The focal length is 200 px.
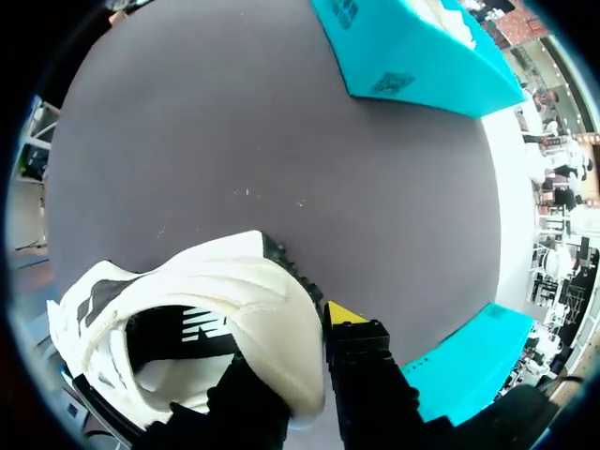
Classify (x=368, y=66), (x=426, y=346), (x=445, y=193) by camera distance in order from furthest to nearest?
(x=426, y=346) → (x=445, y=193) → (x=368, y=66)

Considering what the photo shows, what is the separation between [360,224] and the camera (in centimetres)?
21.4

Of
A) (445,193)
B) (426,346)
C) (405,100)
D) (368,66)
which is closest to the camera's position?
(368,66)

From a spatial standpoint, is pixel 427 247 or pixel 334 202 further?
pixel 427 247

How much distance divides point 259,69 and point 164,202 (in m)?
0.19

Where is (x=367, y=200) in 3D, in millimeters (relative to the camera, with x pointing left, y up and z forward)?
(-60, 34, 213)

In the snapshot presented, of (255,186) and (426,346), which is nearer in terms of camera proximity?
(255,186)

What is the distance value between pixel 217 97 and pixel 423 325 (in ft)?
1.39

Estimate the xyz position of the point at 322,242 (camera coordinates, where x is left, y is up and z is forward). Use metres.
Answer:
(-0.009, -0.013, 0.207)

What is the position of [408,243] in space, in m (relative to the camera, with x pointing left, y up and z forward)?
(-0.119, -0.016, 0.229)

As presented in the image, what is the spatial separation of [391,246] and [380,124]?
0.496 feet

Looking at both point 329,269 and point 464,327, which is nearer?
point 329,269

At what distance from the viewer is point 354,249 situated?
21.5cm

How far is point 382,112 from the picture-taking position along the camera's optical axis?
0.685 feet

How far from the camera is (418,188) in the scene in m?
0.23

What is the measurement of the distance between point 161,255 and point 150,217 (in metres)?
0.04

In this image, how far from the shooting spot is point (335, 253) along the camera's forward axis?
21.0cm

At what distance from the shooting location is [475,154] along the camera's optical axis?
0.831ft

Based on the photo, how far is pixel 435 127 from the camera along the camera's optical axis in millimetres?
228

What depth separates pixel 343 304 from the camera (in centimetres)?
21.8

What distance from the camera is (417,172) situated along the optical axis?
22.5 centimetres

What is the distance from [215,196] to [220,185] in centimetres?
1.3

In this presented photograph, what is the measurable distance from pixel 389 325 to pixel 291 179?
0.23 meters
